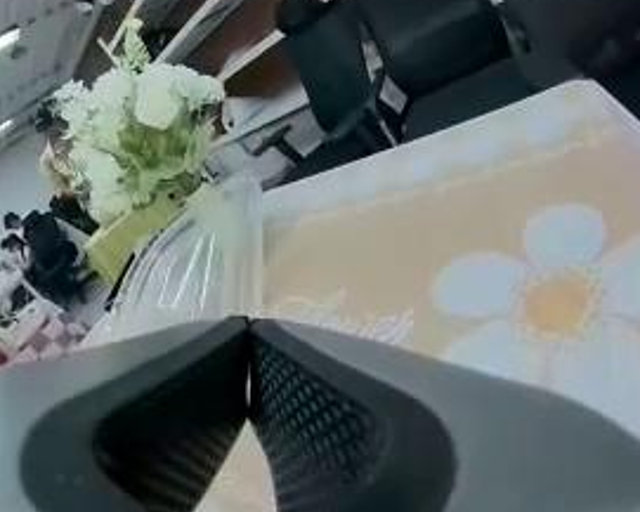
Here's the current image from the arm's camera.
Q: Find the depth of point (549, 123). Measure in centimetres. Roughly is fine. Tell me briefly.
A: The depth of point (549, 123) is 33cm.
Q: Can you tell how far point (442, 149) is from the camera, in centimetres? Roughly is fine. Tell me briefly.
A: The distance between the lens and point (442, 149) is 41cm.
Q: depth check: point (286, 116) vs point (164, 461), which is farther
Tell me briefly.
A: Between point (286, 116) and point (164, 461), the object deeper in the scene is point (286, 116).
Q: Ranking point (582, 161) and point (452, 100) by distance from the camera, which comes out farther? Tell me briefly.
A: From the camera's viewpoint, the farther of point (582, 161) and point (452, 100) is point (452, 100).
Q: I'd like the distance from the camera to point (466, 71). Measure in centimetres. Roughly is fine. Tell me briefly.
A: Point (466, 71) has a depth from the camera of 123cm.
